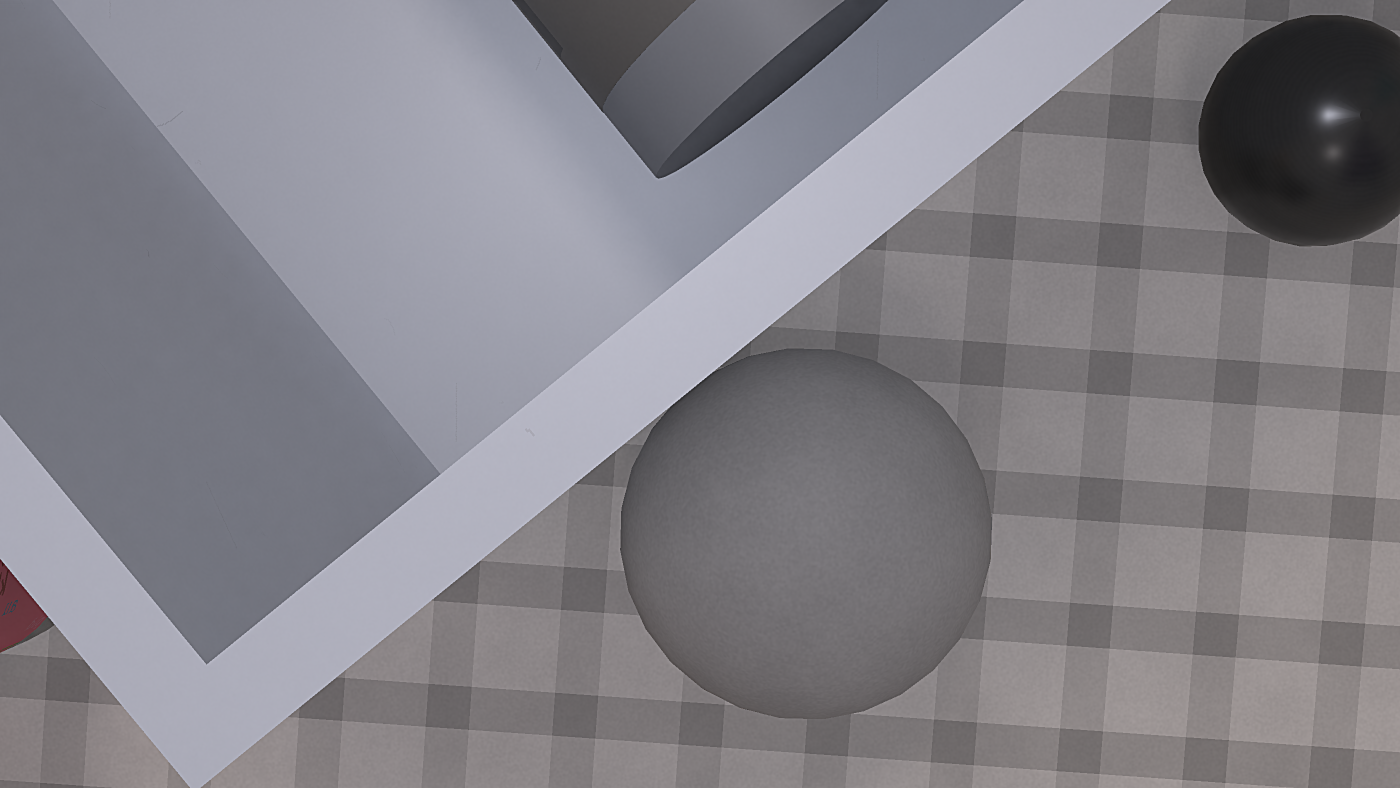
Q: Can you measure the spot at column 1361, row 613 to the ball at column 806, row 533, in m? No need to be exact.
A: 0.14 m
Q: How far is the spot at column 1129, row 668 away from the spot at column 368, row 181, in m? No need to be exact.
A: 0.18 m
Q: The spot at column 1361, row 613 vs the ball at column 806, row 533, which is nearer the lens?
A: the ball at column 806, row 533
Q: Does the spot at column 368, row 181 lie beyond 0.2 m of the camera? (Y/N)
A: Y
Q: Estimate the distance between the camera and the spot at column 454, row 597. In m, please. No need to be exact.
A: 0.32 m
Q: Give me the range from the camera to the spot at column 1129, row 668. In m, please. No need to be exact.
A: 0.32 m
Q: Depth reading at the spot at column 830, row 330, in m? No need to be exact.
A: 0.32 m
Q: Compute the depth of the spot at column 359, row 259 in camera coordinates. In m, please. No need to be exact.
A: 0.32 m
